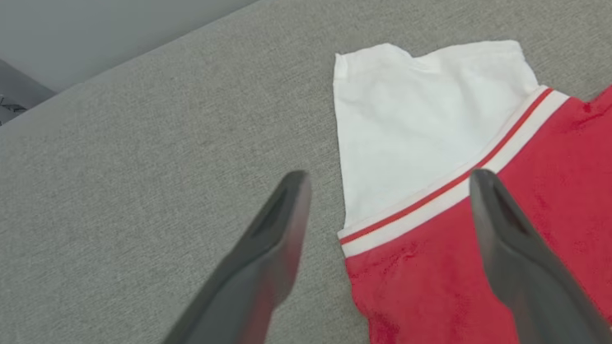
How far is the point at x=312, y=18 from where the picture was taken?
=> 0.316 m
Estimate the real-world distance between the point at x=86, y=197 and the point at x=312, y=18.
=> 0.208 m
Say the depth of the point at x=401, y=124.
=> 0.252 m
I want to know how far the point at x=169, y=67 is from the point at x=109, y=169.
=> 0.091 m
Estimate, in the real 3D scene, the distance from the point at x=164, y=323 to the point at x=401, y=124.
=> 0.187 m
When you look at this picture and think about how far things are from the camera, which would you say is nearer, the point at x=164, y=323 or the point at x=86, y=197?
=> The point at x=164, y=323
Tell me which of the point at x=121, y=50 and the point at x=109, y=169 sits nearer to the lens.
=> The point at x=109, y=169
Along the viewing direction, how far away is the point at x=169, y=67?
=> 0.333 m
